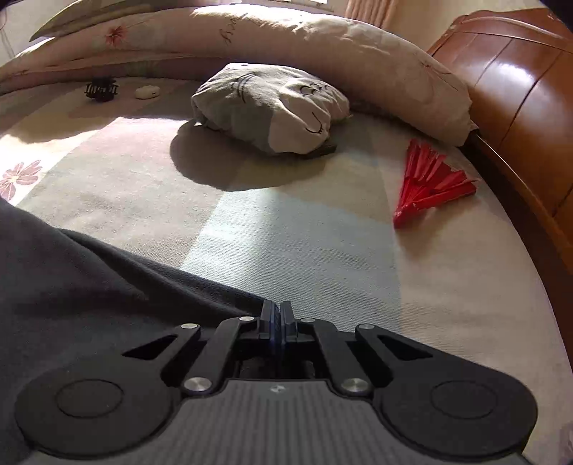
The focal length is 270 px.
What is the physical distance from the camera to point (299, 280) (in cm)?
19.6

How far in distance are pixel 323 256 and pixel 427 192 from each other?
197 mm

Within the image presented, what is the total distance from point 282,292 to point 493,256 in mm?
289

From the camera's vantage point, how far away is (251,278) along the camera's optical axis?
0.190 metres

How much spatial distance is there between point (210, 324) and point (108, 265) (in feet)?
0.252

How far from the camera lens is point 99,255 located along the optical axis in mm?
149

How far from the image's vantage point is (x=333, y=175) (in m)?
0.310

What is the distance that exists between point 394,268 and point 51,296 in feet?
0.874

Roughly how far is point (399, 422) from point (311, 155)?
0.323m

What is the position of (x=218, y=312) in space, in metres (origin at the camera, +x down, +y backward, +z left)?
(0.037, -0.142, 0.033)

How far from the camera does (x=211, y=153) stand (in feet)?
0.974

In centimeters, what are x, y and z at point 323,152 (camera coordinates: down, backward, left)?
(-12.6, -34.0, -6.0)

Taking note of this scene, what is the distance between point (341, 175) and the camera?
0.313 metres

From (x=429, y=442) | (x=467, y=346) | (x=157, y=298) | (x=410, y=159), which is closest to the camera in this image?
(x=429, y=442)

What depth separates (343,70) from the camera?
443mm

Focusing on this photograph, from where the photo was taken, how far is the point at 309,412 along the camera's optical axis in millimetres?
50

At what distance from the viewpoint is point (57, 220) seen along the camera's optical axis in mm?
188

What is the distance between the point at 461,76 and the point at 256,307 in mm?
1037

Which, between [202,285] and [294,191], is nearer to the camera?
[202,285]

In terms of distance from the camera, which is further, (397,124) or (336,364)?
(397,124)

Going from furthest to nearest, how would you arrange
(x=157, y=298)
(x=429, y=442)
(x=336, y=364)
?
(x=157, y=298) > (x=336, y=364) > (x=429, y=442)

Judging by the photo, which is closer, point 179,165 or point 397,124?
point 179,165

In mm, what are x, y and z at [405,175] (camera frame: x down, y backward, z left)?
(-99, -336, -179)
